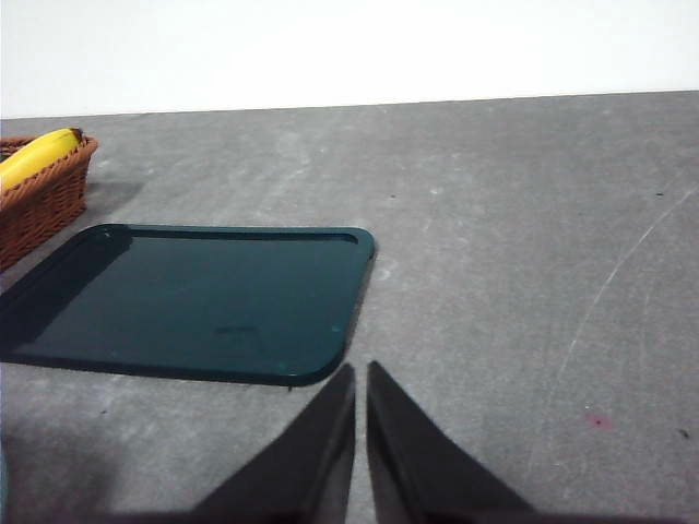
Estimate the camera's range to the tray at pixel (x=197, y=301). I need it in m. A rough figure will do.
That's 0.35m.

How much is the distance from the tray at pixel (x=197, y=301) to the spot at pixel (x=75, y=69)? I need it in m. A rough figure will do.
I get 0.60m.

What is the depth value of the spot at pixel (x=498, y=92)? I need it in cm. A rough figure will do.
Roughly 67cm from the viewpoint.

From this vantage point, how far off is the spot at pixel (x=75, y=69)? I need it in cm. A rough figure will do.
I'd estimate 75cm.

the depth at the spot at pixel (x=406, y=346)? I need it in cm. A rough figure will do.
Roughly 30cm from the viewpoint.

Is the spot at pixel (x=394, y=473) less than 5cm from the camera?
no

